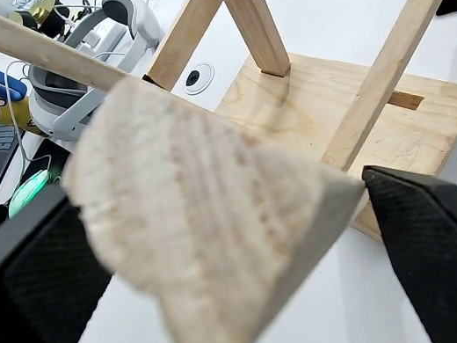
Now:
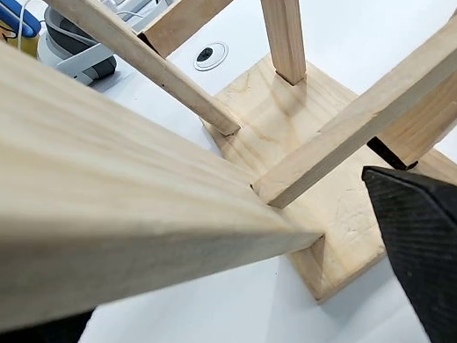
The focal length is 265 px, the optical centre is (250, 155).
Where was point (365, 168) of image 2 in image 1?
on the gripper
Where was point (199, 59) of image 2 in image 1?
[188, 84]
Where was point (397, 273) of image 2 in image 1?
on the gripper
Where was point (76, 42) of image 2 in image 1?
[68, 96]
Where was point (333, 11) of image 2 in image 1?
[305, 7]
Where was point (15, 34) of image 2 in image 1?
[4, 101]
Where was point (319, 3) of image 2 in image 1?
[289, 1]
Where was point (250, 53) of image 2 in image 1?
[236, 66]
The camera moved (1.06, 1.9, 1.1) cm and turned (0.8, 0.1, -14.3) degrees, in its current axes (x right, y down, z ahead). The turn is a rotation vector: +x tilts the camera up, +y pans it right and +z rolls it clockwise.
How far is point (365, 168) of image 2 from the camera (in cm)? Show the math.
Same point in image 1: it moves with the camera, so can't triangulate
Estimated depth ≈ 9.2 cm
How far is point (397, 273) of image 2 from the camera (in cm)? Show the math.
Same point in image 1: it moves with the camera, so can't triangulate
Estimated depth ≈ 7.6 cm
